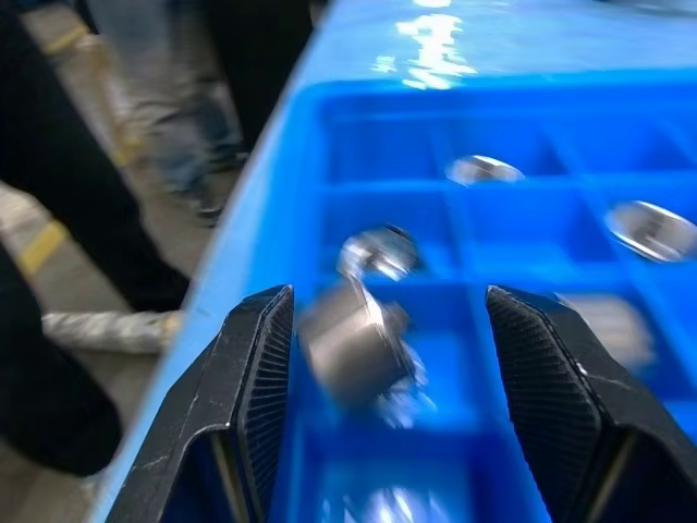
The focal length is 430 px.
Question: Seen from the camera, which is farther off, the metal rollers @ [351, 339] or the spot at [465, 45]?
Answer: spot at [465, 45]

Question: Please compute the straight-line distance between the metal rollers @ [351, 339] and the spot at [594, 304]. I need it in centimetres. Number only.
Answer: 8.8

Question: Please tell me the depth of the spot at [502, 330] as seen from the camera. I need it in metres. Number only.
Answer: 0.092

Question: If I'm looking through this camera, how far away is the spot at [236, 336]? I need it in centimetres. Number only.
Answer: 7.5

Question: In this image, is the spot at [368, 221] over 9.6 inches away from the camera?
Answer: nope

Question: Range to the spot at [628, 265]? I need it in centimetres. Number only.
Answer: 14.6

